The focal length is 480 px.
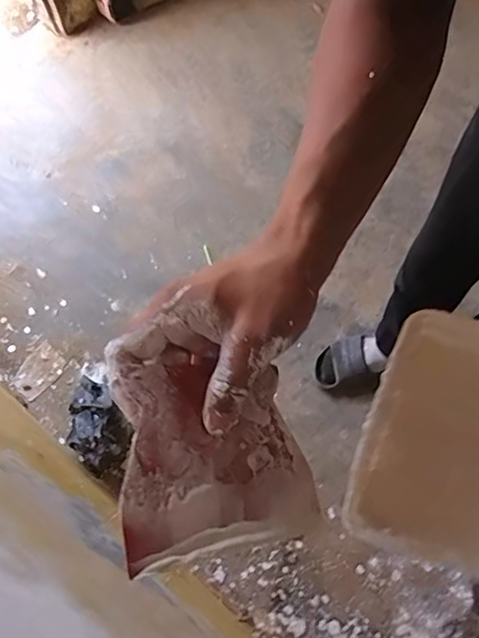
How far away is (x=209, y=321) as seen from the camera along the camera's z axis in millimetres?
266

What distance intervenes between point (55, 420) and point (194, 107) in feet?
3.057

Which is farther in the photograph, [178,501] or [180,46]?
[180,46]

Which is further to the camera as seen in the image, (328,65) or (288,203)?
(328,65)

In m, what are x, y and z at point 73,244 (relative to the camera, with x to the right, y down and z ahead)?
(-0.425, -0.184, 1.286)

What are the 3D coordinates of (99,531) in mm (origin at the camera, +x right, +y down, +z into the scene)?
(-226, 346, 755)

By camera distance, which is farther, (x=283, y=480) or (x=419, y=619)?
(x=419, y=619)

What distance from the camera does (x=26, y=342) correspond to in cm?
118.2

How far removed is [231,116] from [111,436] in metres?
0.936

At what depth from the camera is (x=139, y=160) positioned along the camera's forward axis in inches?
54.83

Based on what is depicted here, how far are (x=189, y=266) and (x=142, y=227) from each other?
17.9cm

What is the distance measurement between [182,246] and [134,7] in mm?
814

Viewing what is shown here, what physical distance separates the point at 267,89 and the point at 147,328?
1.321 m

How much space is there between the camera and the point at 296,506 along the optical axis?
283 mm

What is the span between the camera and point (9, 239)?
1.288 m

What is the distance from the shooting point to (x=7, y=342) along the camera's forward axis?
118.2cm

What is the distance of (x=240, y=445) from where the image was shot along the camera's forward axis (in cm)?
28.2

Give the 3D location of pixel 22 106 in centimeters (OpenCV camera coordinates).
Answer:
(-61.5, -59.3, 146.9)

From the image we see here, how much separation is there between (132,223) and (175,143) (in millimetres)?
268

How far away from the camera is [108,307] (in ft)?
3.981

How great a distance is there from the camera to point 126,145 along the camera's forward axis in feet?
4.627

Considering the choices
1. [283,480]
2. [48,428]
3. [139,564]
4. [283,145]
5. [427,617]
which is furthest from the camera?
[283,145]

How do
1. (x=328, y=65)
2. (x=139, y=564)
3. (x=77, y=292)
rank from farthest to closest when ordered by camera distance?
(x=77, y=292)
(x=328, y=65)
(x=139, y=564)
